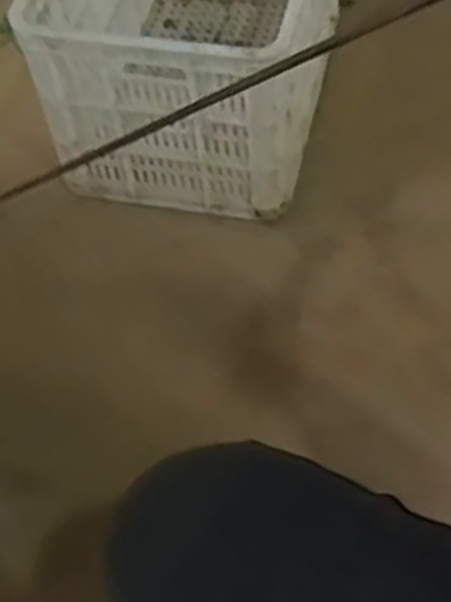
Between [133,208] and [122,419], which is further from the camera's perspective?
[133,208]

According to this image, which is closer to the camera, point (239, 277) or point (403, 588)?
point (403, 588)

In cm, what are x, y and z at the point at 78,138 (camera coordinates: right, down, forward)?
(-20.1, -22.3, 122.2)

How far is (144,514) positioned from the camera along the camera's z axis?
0.530m

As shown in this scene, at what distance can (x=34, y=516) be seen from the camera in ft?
3.599

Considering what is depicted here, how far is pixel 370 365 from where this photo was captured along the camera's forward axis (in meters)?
1.126

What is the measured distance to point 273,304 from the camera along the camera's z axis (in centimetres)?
116.1

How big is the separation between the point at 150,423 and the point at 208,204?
33.6 cm

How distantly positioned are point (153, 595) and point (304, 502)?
0.359 ft

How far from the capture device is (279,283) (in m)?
1.174

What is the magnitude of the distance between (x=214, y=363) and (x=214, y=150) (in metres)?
0.288

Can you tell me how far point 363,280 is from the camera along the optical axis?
3.871 ft

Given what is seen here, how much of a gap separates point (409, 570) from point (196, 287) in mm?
694

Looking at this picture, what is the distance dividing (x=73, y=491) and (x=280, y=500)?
64.1 centimetres

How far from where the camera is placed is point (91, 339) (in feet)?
3.721

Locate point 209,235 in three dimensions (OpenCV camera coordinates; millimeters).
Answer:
(-21, -90, 1209)

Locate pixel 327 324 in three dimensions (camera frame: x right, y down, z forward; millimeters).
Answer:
(133, 31, 1151)

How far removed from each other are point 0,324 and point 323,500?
28.73 inches

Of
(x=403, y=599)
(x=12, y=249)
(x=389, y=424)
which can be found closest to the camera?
(x=403, y=599)

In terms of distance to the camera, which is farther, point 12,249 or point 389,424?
point 12,249

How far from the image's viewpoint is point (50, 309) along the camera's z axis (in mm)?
1148

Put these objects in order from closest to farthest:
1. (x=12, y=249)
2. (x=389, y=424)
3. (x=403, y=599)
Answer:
(x=403, y=599) → (x=389, y=424) → (x=12, y=249)

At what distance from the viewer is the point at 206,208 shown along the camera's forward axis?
1.273 m
